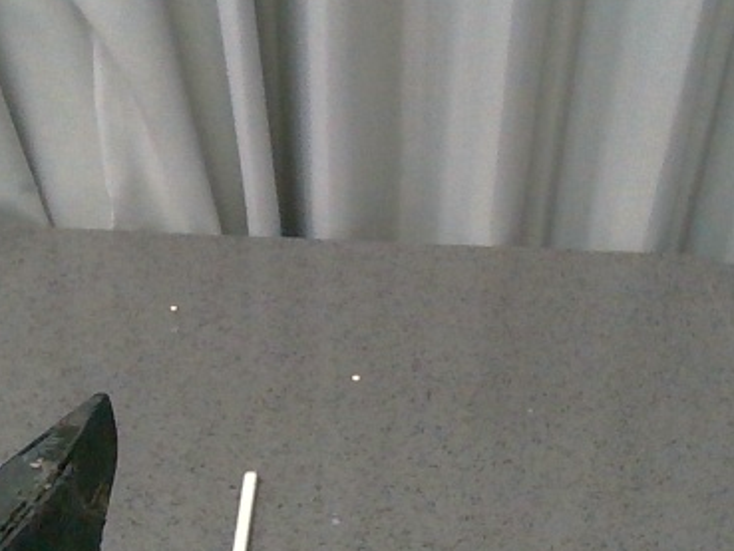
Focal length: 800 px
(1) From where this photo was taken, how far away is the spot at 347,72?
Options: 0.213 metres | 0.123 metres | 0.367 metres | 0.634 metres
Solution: 0.634 metres
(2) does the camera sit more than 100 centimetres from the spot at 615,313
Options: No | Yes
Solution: No
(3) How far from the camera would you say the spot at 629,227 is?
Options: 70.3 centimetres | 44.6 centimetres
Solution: 70.3 centimetres
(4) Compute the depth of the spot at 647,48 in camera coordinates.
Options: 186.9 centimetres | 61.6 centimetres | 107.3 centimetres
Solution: 61.6 centimetres
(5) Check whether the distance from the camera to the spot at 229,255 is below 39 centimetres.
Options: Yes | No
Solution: No
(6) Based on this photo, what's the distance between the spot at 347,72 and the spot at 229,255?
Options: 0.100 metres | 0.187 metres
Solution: 0.187 metres
